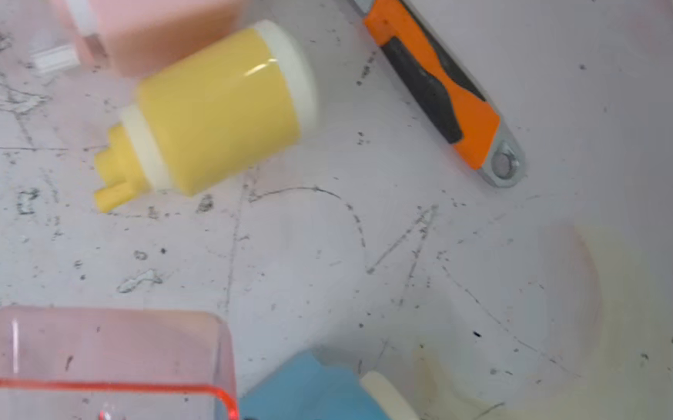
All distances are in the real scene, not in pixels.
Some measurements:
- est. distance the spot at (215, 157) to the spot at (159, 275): 9.6 centimetres
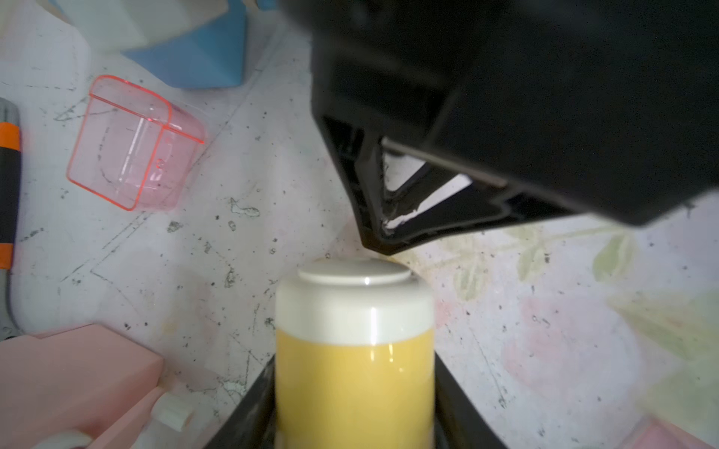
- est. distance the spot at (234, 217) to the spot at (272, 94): 7.8 centimetres
